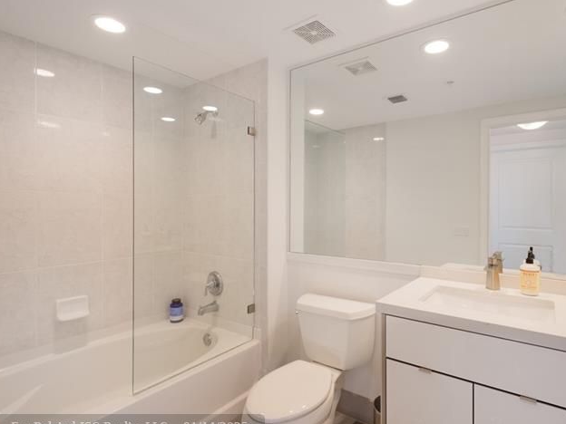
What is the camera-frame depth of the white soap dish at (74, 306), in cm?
184.9
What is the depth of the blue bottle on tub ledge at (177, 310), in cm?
209.0
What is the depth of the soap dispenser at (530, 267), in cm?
131.3
